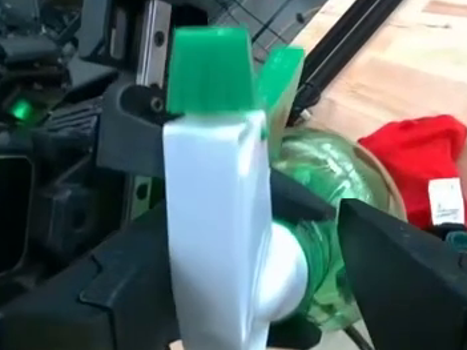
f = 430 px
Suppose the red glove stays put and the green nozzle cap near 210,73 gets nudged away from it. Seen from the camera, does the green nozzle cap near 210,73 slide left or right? left
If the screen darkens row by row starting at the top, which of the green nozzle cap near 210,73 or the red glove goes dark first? the green nozzle cap
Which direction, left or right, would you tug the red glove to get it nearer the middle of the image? left
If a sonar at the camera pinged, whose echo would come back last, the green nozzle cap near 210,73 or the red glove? the red glove
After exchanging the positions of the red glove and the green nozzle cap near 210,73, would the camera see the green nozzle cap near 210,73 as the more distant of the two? yes
